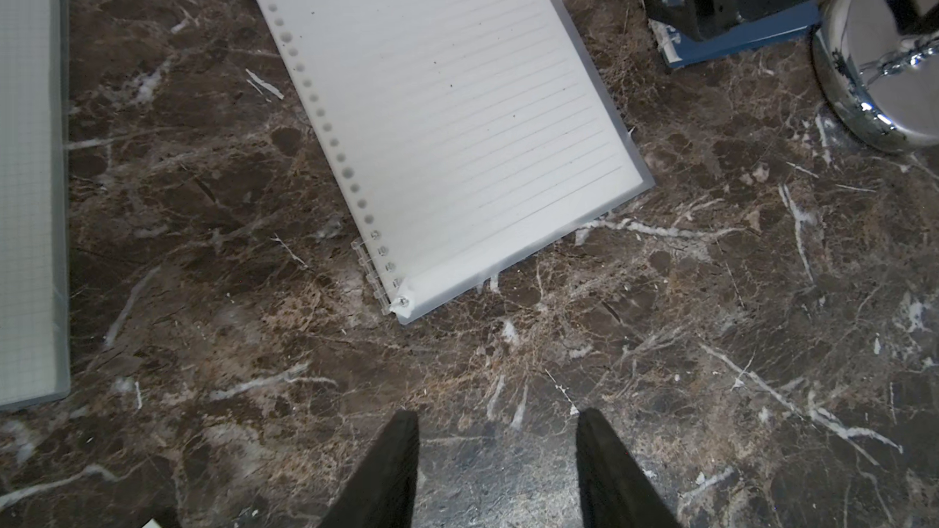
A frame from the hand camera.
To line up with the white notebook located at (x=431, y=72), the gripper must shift left.
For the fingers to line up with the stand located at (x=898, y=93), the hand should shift 12.6in to the right.
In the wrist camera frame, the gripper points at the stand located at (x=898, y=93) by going up.
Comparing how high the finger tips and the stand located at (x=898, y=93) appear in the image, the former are lower.
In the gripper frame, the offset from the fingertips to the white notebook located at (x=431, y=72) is 1.6in to the left, 2.6in up and 7.5in forward.
